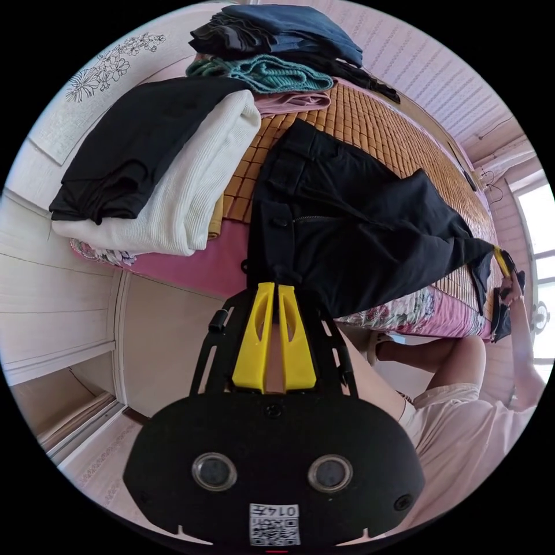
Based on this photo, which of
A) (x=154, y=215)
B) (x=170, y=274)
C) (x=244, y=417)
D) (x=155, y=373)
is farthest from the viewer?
(x=155, y=373)

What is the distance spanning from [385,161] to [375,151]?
1.90 inches

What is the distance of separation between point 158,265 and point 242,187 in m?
0.23

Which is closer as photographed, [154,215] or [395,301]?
[154,215]

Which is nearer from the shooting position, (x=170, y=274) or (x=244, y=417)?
(x=244, y=417)

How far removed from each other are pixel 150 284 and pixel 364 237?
1.19 metres

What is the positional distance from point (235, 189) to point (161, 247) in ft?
0.67

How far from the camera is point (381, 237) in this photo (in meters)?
0.29

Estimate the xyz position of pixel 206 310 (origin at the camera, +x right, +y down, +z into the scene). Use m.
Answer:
(-0.445, 0.163, 0.922)

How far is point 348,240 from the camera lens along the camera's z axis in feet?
0.93

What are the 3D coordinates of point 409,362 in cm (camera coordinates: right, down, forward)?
(74.0, 45.6, 68.9)

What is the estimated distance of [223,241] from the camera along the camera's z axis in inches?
11.40

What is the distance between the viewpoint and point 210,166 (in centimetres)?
17.4

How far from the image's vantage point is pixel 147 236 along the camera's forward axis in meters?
0.15

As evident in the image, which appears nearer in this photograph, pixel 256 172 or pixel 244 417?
pixel 244 417

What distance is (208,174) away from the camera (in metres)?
0.18

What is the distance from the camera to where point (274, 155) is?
29.3cm

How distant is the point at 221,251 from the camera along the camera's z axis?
290 millimetres

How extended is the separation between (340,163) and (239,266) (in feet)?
1.07

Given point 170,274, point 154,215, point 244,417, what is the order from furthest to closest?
1. point 170,274
2. point 154,215
3. point 244,417

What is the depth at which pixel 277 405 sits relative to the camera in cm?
4.8

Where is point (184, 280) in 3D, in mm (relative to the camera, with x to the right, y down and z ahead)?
(-193, -5, 297)

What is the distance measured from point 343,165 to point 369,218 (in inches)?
5.69
